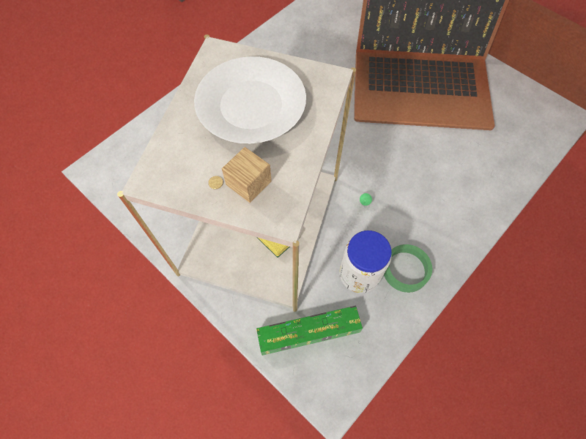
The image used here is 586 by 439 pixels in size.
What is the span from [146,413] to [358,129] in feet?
3.61

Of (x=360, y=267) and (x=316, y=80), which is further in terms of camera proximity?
(x=360, y=267)

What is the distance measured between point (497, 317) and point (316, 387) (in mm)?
1003

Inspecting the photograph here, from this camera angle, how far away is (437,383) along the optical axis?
1444mm

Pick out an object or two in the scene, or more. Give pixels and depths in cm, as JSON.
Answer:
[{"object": "coin", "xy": [215, 182], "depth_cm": 59.5}, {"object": "laptop", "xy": [425, 62], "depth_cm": 112.1}, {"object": "jar", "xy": [365, 261], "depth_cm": 75.9}]

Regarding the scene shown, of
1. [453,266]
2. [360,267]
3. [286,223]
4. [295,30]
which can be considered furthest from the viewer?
[295,30]

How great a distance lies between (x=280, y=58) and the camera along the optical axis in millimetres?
697

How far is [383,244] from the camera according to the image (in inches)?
30.43

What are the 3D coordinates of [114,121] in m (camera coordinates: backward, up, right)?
(-1.914, 0.424, -0.774)

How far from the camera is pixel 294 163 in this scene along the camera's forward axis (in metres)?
0.61

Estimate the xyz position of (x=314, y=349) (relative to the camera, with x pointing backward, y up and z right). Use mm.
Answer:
(-823, -243, 40)

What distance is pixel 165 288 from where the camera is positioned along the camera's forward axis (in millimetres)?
1586

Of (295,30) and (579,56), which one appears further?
(295,30)

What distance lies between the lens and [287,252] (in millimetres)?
891

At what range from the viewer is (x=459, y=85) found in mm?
1086

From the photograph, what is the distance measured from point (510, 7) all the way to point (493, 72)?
152mm

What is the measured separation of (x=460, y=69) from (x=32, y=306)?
157.2 centimetres

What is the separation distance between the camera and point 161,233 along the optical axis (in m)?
0.93
